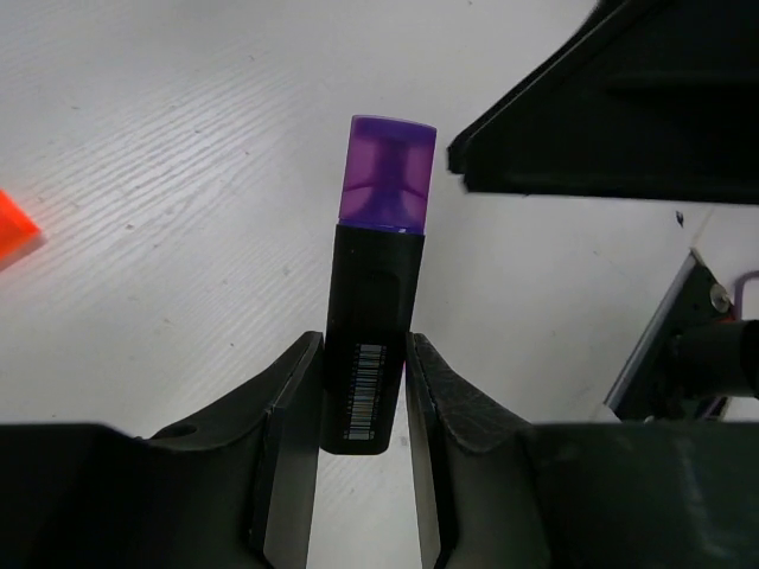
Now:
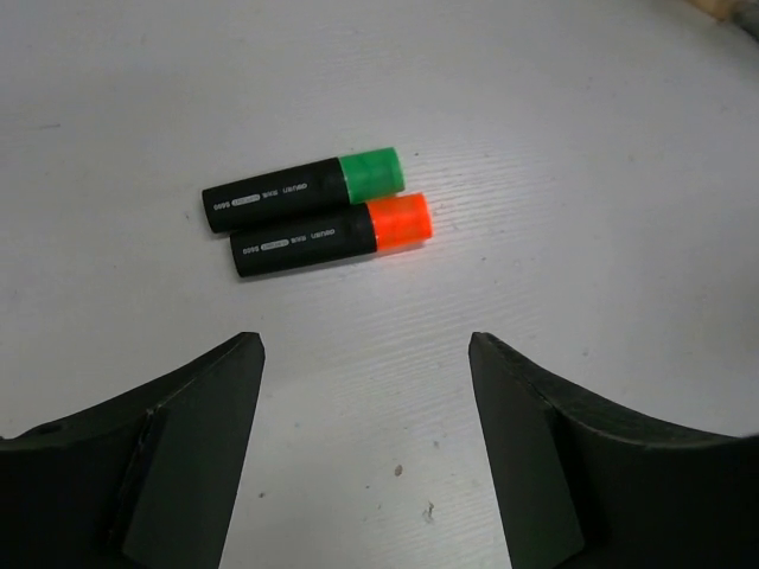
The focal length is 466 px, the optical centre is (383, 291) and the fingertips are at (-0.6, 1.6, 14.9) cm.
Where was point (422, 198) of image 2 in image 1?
[7, 196]
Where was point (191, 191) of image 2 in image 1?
out of view
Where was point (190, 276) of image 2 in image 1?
out of view
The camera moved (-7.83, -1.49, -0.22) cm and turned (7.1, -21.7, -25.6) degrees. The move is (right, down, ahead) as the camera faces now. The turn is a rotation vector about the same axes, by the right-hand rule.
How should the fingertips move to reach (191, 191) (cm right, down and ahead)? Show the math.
Same point in image 1: out of view, so can't triangulate
Depth: about 24.2 cm
Right of the camera = (x - centre x) * depth / focal length = (191 - 383) * 24.2 / 466 = -10.0 cm
Down from the camera = (y - centre y) * depth / focal length = (191 - 291) * 24.2 / 466 = -5.2 cm
From the fingertips = (right, down, depth) - fingertips = (-10.0, -5.2, 24.2) - (-0.6, 1.6, 14.9) = (-9.4, -6.8, 9.3) cm
Between the fingers? no
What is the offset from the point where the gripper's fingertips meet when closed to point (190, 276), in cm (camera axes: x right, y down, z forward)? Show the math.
Same point in image 1: out of view, so can't triangulate
Depth: about 23.6 cm
Right of the camera = (x - centre x) * depth / focal length = (190 - 383) * 23.6 / 466 = -9.8 cm
Down from the camera = (y - centre y) * depth / focal length = (276 - 291) * 23.6 / 466 = -0.8 cm
From the fingertips = (right, down, depth) - fingertips = (-9.8, -0.8, 23.6) - (-0.6, 1.6, 14.9) = (-9.2, -2.4, 8.7) cm
Between the fingers? no
